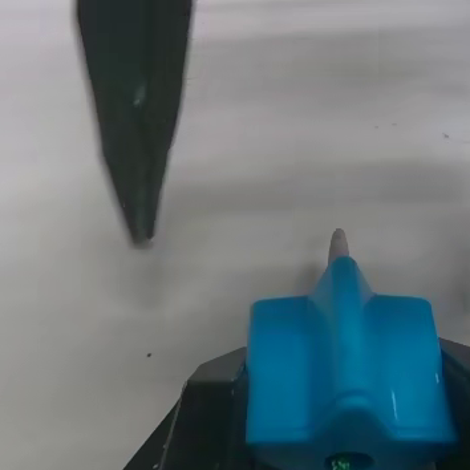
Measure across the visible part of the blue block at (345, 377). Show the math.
Physical span: about 2.9 cm
Edge pixels: (250, 377), (442, 377)
Apparent span = 442 - 250 = 192 px
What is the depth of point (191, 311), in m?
0.118
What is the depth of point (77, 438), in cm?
9.9
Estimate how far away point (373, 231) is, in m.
0.135
